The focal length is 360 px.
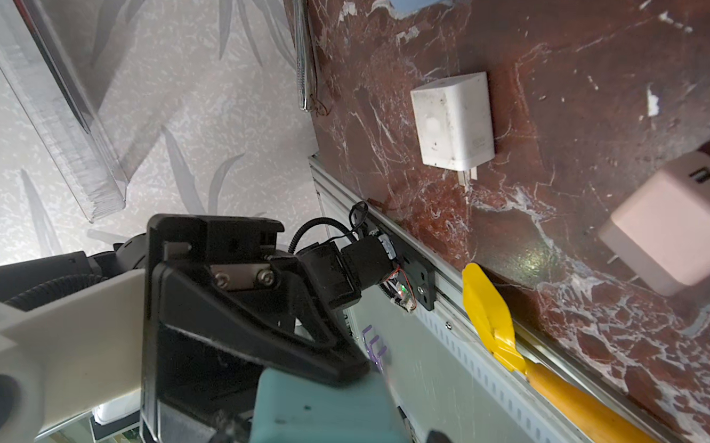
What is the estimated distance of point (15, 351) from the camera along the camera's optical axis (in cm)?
9.5

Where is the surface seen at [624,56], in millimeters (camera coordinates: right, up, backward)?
(124, 71, -183)

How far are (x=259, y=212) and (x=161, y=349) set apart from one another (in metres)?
0.640

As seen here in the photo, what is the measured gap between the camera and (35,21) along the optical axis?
0.432m

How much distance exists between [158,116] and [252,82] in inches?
6.87

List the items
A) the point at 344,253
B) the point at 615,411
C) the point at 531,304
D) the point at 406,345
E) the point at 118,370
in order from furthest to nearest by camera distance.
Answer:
1. the point at 406,345
2. the point at 344,253
3. the point at 531,304
4. the point at 615,411
5. the point at 118,370

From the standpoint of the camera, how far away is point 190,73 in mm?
607

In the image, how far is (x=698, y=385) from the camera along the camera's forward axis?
8.11 inches

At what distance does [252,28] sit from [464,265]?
1.712 ft

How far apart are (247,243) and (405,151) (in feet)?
0.855

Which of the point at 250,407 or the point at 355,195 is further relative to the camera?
the point at 355,195

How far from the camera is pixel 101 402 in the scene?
0.130 m

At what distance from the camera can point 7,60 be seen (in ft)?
1.333

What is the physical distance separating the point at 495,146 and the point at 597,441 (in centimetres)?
19.7

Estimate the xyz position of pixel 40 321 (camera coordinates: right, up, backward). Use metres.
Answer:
(-0.104, -0.031, -0.108)

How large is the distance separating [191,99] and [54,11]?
0.208 metres

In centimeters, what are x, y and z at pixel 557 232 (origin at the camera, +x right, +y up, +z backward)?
(13.4, -0.8, -25.3)

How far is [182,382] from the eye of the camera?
0.462ft

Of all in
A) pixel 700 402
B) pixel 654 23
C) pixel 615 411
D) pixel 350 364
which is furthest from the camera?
pixel 615 411

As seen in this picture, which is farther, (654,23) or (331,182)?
(331,182)

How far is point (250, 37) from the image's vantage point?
0.629 m

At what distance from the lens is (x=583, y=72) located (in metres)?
0.201
